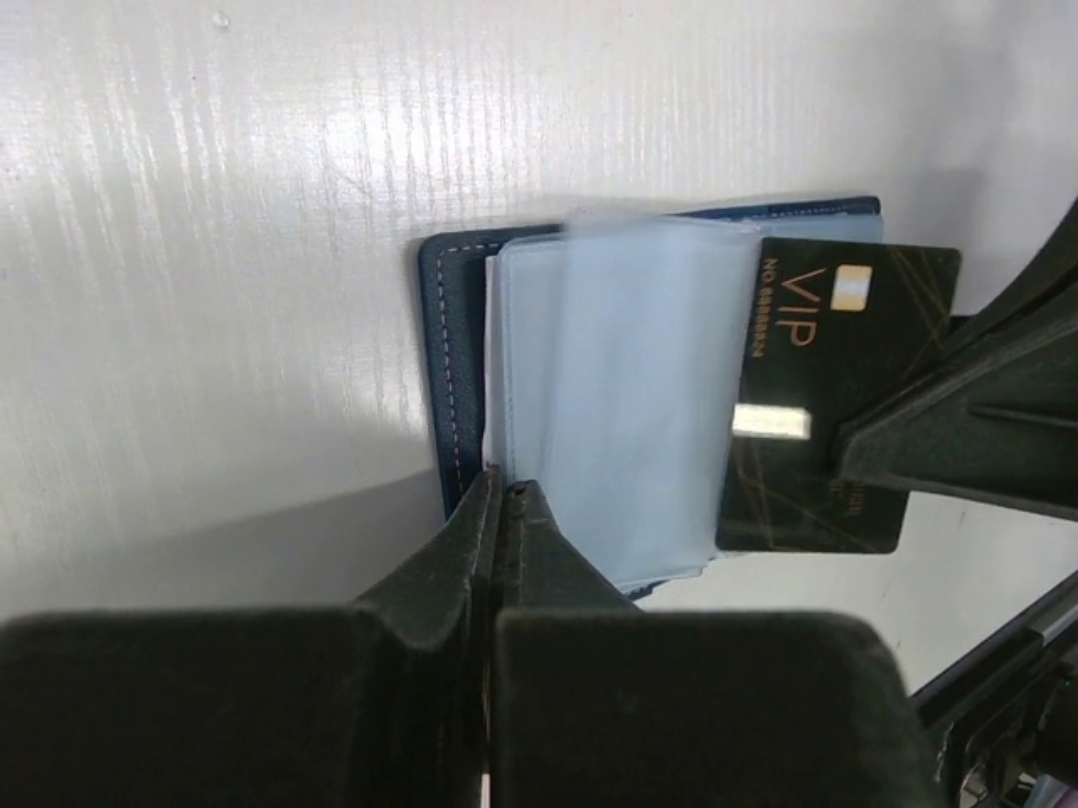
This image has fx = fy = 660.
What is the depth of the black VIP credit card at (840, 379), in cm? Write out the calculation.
True size ~ 8.3 cm
Endpoints: (814, 551), (862, 244)
Size in pixels = sqrt((862 - 814)**2 + (551 - 244)**2) = 311 px
Depth = focal length * true size / size in pixels = 660 * 8.3 / 311 = 17.6 cm
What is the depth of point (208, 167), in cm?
11.1
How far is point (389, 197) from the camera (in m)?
0.13
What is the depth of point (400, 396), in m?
0.14
